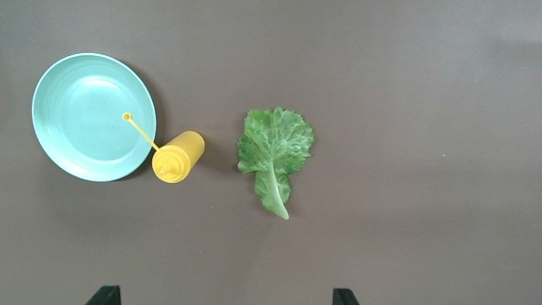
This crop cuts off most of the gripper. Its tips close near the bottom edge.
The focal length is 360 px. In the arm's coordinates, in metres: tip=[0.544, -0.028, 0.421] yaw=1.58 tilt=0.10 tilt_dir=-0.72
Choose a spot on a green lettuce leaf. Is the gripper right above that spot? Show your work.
Green lettuce leaf: at (273, 145)
Where the gripper would land: (262, 154)
Offset right in the picture ≈ 0.018 m
Offset up in the picture ≈ 0.013 m
Picture right, in the arm's axes = (cos(yaw), sin(yaw)) = (cos(1.58), sin(1.58)) = (-0.009, 1.000)
Picture up, in the arm's axes = (-sin(yaw), cos(yaw)) = (-1.000, -0.009)
Move = offset right × picture right + offset up × picture up = 0.018 × (-0.009, 1.000) + 0.013 × (-1.000, -0.009) = (-0.013, 0.018) m
New position = tip + move = (0.544, -0.028) + (-0.013, 0.018) = (0.531, -0.010) m
Distance to move = √((-0.013)² + 0.018²) = 0.022 m
Lined up (within 0.02 m)? 0.022 ≥ 0.02, so no
